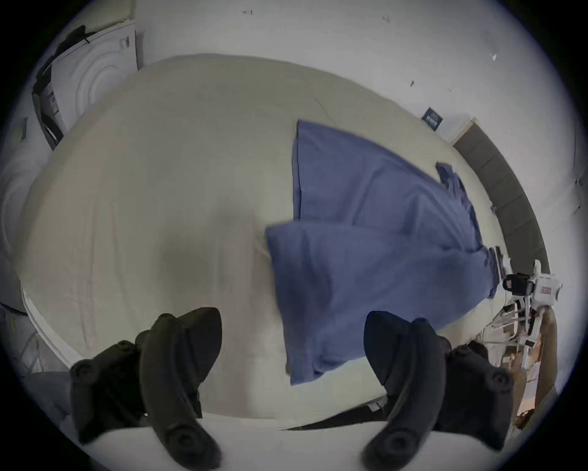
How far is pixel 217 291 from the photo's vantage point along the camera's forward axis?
150 mm

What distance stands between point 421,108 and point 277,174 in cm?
127.5

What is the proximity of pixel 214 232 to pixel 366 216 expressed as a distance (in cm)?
19.9

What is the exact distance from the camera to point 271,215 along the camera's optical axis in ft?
0.636

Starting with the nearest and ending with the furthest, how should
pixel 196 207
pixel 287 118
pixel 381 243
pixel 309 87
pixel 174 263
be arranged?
pixel 174 263, pixel 196 207, pixel 381 243, pixel 287 118, pixel 309 87

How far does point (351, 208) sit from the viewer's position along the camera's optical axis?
0.230 metres

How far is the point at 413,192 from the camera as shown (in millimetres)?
282

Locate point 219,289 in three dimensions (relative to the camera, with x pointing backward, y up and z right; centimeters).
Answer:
(-15.1, -5.0, -7.1)

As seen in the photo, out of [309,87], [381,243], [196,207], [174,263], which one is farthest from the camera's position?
[309,87]

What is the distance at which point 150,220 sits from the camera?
0.493 feet

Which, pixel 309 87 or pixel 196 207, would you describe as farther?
pixel 309 87

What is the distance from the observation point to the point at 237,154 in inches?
8.37

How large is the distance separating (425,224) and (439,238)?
4.7cm

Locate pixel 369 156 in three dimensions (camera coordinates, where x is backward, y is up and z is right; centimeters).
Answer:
(-28.4, 14.9, 14.0)

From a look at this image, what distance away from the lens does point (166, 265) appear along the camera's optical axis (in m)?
0.141

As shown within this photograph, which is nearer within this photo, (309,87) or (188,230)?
(188,230)

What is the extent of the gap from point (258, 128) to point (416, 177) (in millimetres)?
334

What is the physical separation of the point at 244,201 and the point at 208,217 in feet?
0.149

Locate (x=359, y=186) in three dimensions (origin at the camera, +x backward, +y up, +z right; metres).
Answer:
(-0.247, 0.075, 0.099)

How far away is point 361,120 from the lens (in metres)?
0.375

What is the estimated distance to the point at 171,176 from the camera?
0.176 m

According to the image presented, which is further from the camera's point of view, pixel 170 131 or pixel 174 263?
pixel 170 131

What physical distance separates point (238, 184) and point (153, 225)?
0.364 feet
